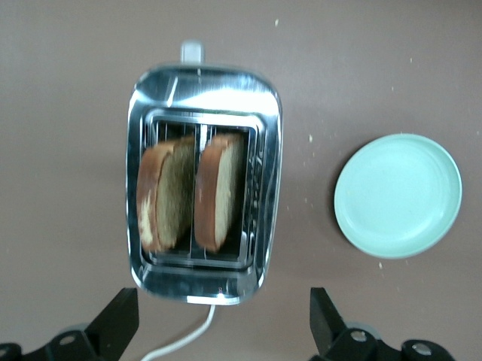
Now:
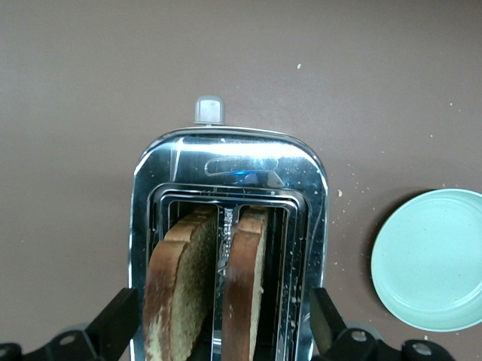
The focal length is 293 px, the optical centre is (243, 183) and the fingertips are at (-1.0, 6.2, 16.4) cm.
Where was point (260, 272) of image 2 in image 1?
[228, 178]
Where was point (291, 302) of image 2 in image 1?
[252, 205]
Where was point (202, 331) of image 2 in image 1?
[184, 236]
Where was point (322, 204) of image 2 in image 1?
[276, 125]
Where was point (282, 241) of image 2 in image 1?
[246, 159]
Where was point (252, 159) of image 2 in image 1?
[222, 86]
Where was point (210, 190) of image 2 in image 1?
[188, 112]
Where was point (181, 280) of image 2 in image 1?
[165, 175]
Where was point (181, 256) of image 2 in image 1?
[165, 157]
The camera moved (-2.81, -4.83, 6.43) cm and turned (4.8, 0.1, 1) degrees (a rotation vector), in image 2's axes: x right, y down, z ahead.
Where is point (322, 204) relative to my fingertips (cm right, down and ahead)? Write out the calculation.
In image 1: (276, 125)
Lens distortion: small
Without the rotation = (276, 125) rotated by (-4.8, -0.1, -1) degrees = (274, 150)
Shift in y = 150 − 204 = -54 px
Pixels from centre = 150 − 183 = -33 px
Depth = (focal length × move down − pixels from centre × move ahead) ÷ shift = (293 × (-4.83) − (-33) × 6.43) ÷ (-54) = (-1415.19 − (-212.19)) ÷ (-54) = -1203 ÷ (-54) = 22.3 cm
Right of the camera = (x − centre x) × depth ÷ focal length = (322 − 243) × 22.3 ÷ 293 = 6.0 cm
Down from the camera = (y − centre y) × depth ÷ focal length = (204 − 183) × 22.3 ÷ 293 = 1.6 cm
Offset = (right, down, depth) − fingertips = (6.0, 1.6, 22.3) − (-1.0, 6.2, 16.4) = (7.0, -4.6, 5.9) cm
Between the fingers? no
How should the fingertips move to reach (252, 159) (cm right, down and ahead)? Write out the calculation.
In image 1: (222, 86)
Lens distortion: small
Without the rotation = (222, 86) rotated by (-4.8, -0.1, -1) degrees = (221, 113)
Shift in y = 113 − 159 = -46 px
Pixels from centre = 113 − 183 = -70 px
Depth = (focal length × move down − pixels from centre × move ahead) ÷ shift = (293 × (-4.83) − (-70) × 6.43) ÷ (-46) = (-1415.19 − (-450.1)) ÷ (-46) = -965.09 ÷ (-46) = 21.0 cm
Right of the camera = (x − centre x) × depth ÷ focal length = (252 − 243) × 21.0 ÷ 293 = 0.6 cm
Down from the camera = (y − centre y) × depth ÷ focal length = (159 − 183) × 21.0 ÷ 293 = -1.7 cm
Offset = (right, down, depth) − fingertips = (0.6, -1.7, 21.0) − (-1.0, 6.2, 16.4) = (1.6, -7.9, 4.6) cm
Between the fingers? no
